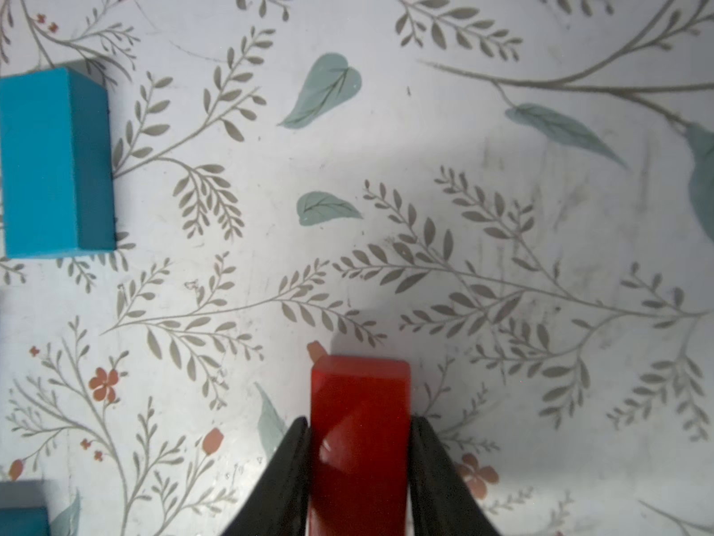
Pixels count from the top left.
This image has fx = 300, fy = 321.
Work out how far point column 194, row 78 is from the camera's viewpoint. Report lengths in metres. 0.113 m
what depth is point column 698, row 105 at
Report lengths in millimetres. 91 mm
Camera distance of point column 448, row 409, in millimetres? 102 mm
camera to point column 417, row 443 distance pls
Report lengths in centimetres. 8.2 cm
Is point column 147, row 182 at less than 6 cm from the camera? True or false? false
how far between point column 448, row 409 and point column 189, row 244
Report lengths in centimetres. 10.8 cm
